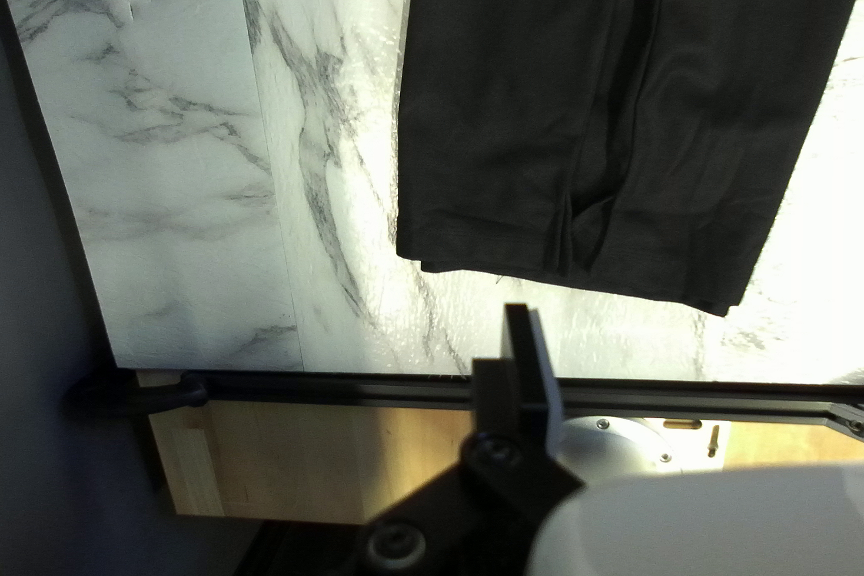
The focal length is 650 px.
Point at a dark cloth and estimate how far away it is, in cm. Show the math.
Pixel: (605, 115)
Opposite edges: (398, 155), (796, 157)
Span in pixels = √((796 - 398)² + (157 - 155)²) = 398 px
Actual span ≈ 23.7 cm
Depth = focal length × actual span / span in pixels = 650 × 23.7 / 398 = 38.7 cm
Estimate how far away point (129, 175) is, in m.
0.450
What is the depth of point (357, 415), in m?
0.524
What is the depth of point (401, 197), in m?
0.416
